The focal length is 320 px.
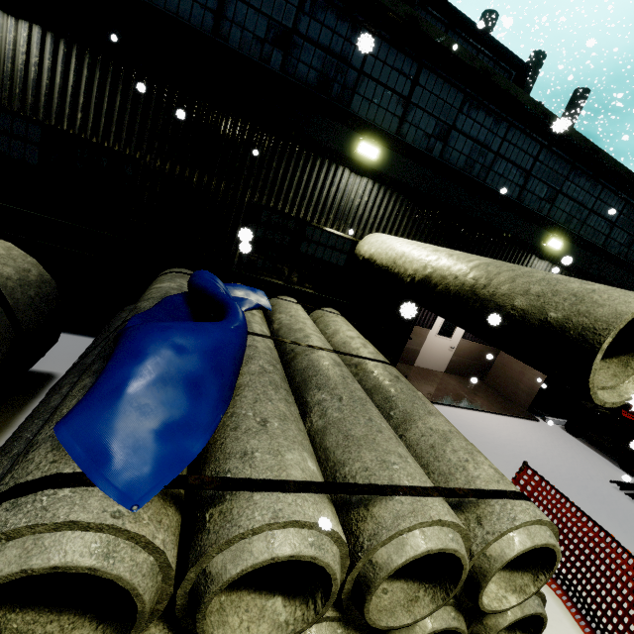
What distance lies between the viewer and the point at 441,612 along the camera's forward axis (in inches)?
104

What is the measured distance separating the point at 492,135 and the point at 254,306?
23.2 ft

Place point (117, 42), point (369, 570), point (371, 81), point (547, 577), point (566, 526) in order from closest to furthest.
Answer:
point (369, 570) < point (547, 577) < point (566, 526) < point (117, 42) < point (371, 81)

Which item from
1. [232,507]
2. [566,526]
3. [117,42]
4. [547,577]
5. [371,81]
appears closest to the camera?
[232,507]

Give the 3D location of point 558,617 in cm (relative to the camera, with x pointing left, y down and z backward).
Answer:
(-303, 378, -398)

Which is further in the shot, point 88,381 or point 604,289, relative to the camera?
point 604,289

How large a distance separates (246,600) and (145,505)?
114 cm

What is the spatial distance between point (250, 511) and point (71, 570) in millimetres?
826

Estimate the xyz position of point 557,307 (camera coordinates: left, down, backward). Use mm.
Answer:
(-2315, -91, -3055)

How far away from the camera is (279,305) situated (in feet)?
21.3

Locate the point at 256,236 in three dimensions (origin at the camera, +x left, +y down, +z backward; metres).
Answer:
(1.31, -1.74, -6.82)

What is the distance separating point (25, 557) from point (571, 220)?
39.6ft

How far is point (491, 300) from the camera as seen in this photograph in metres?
3.71

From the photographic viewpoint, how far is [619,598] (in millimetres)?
4633

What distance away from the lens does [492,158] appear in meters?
7.73

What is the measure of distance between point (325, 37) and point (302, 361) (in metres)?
6.06

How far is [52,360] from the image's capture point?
5.28m

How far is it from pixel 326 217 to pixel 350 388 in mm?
4432

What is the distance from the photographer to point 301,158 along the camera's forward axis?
641 centimetres

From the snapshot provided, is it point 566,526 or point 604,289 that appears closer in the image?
point 604,289

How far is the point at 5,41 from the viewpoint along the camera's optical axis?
4730 millimetres

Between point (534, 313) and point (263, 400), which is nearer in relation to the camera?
point (263, 400)

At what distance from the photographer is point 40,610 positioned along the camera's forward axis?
1.78m
